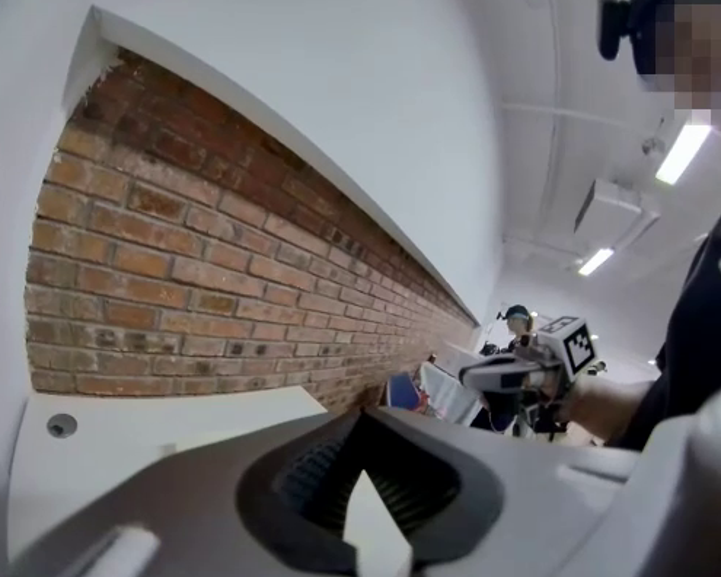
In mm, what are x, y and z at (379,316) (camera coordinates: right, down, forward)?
(96, 143, 1088)

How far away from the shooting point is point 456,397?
166.9 cm

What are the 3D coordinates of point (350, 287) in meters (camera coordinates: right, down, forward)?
(-0.039, -0.003, 0.845)

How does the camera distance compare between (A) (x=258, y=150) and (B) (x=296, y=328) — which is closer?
(A) (x=258, y=150)

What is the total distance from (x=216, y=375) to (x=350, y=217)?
0.641 meters

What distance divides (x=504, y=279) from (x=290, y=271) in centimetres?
490.5

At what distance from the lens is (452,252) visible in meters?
1.238

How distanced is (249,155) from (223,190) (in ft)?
0.338

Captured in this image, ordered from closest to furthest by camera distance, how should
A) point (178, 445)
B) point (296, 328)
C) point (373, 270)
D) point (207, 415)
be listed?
point (178, 445), point (207, 415), point (296, 328), point (373, 270)

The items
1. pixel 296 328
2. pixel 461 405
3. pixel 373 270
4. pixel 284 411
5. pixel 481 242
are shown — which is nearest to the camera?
pixel 284 411

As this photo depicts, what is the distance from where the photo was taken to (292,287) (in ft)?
2.088

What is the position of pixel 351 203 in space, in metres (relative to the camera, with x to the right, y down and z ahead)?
(-0.029, -0.291, 0.722)

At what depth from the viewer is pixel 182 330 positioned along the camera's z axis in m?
0.416

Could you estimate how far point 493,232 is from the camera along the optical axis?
2.246 meters

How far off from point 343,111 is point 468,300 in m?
2.096

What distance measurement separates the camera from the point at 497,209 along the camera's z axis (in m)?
2.122

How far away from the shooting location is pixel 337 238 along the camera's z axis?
72.0 centimetres

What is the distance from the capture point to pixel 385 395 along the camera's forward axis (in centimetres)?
103.5

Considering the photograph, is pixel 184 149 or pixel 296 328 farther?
pixel 296 328

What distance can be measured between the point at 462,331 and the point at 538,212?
2.089m

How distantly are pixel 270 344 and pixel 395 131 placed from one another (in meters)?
0.729

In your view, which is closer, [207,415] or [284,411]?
[207,415]

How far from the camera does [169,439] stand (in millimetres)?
305
